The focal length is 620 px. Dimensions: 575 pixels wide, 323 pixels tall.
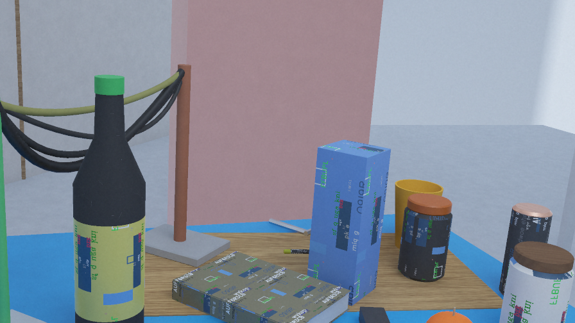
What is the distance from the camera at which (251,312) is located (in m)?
0.74

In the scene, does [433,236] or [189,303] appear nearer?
[189,303]

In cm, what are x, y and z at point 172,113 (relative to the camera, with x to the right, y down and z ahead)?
(-47.7, -19.9, 259.0)

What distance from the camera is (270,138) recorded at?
247.9cm

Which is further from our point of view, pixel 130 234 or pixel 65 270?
pixel 65 270

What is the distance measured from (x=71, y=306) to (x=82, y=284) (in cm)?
13.6

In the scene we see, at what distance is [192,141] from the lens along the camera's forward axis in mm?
2376

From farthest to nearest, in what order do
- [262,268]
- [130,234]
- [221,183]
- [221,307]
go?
[221,183] → [262,268] → [221,307] → [130,234]

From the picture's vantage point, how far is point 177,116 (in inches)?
36.28

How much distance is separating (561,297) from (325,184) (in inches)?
12.30

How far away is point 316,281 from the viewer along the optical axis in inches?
32.76

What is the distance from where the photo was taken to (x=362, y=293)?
0.85 meters

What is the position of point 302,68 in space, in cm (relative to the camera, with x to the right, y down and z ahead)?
(5.9, -36.5, 245.0)

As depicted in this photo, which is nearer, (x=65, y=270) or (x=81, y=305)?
(x=81, y=305)

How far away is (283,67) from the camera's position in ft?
7.95

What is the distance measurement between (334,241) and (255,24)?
164.8 cm

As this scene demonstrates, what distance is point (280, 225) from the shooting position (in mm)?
1101

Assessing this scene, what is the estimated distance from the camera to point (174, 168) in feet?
8.49

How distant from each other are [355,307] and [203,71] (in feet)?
5.37

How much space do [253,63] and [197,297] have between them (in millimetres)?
1682

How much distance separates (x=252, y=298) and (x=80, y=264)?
0.712 ft

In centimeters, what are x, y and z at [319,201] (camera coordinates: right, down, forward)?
(4.3, 5.3, 82.9)

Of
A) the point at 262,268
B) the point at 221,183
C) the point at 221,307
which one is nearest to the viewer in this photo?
the point at 221,307
